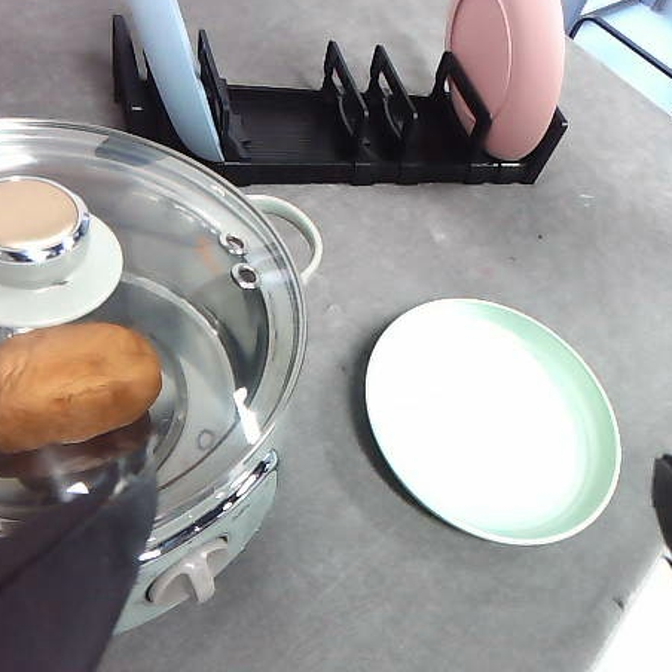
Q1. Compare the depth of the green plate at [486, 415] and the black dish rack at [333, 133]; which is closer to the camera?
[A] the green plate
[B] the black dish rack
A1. [A] the green plate

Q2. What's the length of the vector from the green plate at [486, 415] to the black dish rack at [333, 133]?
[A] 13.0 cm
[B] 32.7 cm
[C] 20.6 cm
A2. [B] 32.7 cm

